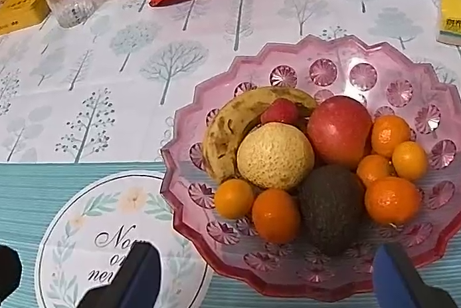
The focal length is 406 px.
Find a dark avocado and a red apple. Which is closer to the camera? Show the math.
Dark avocado: pixel (332, 208), depth ≈ 30.8 cm
Red apple: pixel (340, 129), depth ≈ 34.9 cm
Comparison: 30.8 < 34.9
Answer: dark avocado
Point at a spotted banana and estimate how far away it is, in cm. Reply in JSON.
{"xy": [226, 127], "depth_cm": 36.8}
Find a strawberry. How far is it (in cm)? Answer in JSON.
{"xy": [280, 112], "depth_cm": 36.8}
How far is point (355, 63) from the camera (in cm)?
41.3
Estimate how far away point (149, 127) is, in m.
0.475
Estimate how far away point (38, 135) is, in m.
0.501
